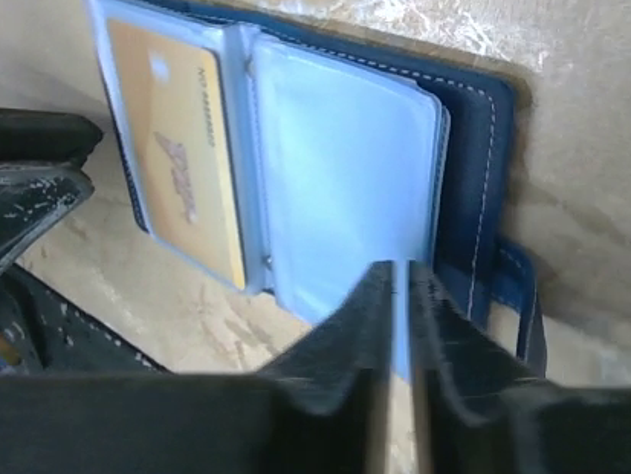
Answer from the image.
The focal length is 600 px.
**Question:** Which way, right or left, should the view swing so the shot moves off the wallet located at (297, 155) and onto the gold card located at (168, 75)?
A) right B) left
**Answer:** B)

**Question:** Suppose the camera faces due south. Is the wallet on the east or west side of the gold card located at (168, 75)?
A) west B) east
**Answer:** A)

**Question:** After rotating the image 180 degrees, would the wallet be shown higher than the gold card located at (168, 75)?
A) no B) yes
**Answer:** B)

